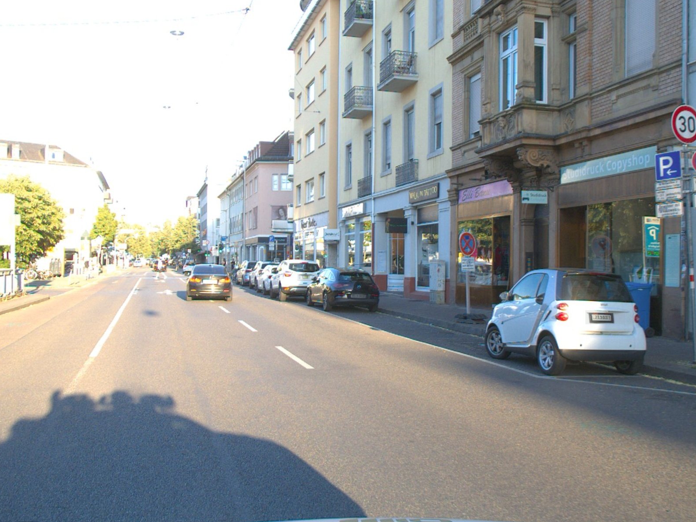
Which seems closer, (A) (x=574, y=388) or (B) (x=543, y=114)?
(A) (x=574, y=388)

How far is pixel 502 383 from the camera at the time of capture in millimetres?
9738

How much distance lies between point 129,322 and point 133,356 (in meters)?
7.03

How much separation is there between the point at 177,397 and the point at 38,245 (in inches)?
1831

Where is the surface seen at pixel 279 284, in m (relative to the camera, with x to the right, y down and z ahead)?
(-2.92, 0.95, 30.11)

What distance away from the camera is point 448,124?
2522 centimetres

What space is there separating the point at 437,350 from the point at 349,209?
24.6 meters

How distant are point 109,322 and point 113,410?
11.5 m

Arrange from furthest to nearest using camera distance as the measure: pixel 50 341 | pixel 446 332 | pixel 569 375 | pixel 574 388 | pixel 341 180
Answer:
pixel 341 180, pixel 446 332, pixel 50 341, pixel 569 375, pixel 574 388

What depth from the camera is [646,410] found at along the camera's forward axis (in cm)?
786

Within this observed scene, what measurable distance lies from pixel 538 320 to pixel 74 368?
709cm

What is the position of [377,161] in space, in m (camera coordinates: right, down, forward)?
(1.42, -4.48, 33.33)

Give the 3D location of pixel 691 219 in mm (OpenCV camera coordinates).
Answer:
(6627, -757, 13534)

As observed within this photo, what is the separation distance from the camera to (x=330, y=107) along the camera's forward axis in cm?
4258

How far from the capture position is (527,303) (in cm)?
1148

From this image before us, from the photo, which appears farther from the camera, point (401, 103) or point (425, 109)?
point (401, 103)

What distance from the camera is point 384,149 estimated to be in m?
32.5

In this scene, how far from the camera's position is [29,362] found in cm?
1141

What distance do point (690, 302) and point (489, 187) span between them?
9072 millimetres

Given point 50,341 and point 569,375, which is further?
point 50,341

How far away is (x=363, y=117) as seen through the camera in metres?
35.3

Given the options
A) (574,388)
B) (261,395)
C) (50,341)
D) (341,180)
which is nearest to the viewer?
(261,395)

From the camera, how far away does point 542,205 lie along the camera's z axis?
64.3 ft
